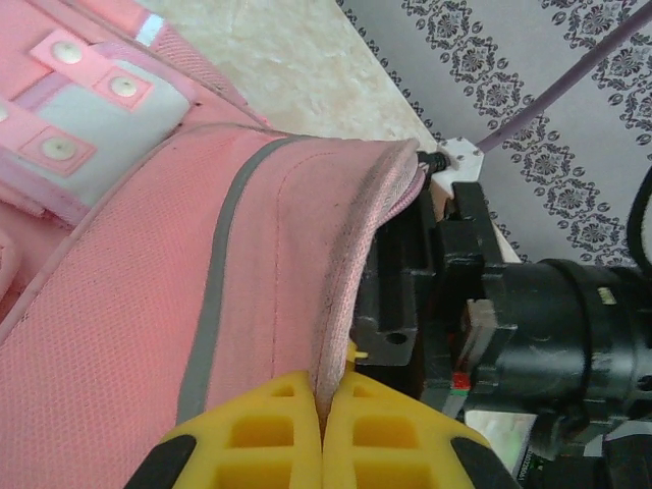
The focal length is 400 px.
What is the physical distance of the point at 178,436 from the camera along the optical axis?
0.210 feet

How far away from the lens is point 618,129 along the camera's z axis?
48.8cm

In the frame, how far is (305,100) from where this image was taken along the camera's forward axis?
1.441 feet

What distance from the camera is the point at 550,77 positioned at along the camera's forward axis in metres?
0.51

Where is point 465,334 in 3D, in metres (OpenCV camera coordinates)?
(0.042, 0.025, 0.115)

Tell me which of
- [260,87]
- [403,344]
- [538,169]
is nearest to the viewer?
[403,344]

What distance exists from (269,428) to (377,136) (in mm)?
455

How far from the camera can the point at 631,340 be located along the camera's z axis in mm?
128

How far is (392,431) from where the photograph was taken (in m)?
0.07

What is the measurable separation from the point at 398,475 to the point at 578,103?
58.4 cm

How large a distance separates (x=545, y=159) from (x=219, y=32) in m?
0.45

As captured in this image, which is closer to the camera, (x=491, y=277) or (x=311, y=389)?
(x=311, y=389)

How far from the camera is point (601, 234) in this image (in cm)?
55.4

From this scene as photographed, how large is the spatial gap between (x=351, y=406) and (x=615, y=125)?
22.75 inches

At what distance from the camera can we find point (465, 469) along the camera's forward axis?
56 millimetres

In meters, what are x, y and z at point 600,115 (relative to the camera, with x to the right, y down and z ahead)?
(0.350, -0.164, 0.492)

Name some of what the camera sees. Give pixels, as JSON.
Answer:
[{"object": "grey strip", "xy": [209, 306]}]

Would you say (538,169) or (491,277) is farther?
(538,169)
